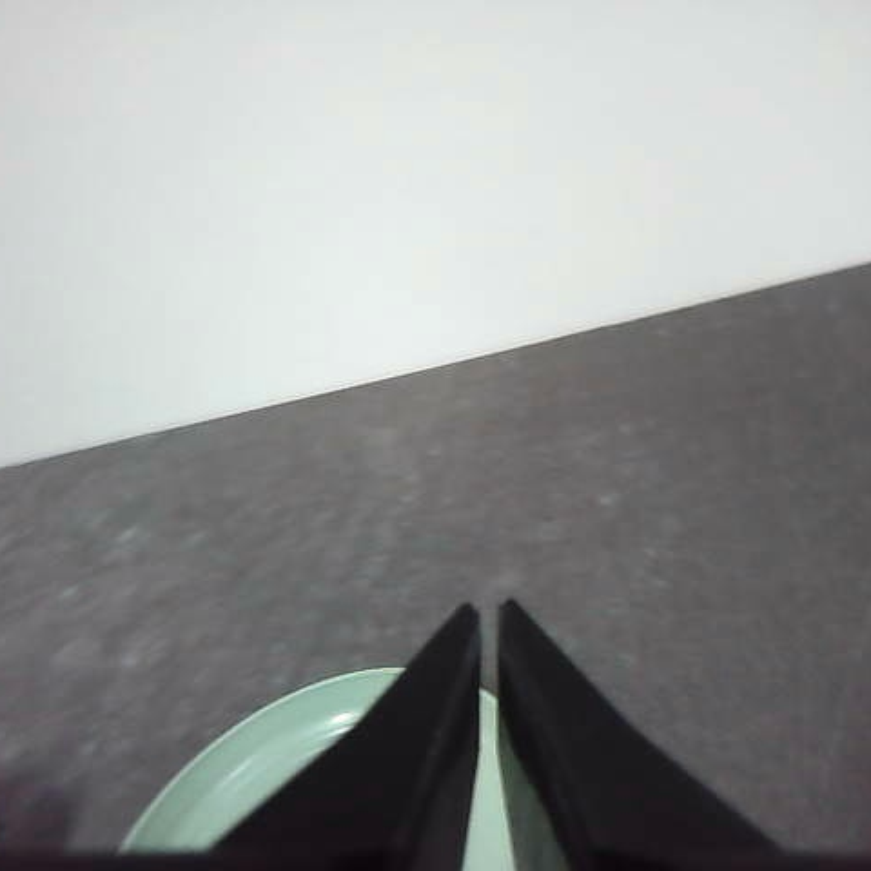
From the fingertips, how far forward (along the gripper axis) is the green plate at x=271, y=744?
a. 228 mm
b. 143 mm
a
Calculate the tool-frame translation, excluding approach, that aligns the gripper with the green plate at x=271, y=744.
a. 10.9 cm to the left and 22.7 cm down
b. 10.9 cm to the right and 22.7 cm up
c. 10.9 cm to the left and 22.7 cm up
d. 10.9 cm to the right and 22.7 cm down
a
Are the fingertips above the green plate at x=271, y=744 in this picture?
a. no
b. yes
b
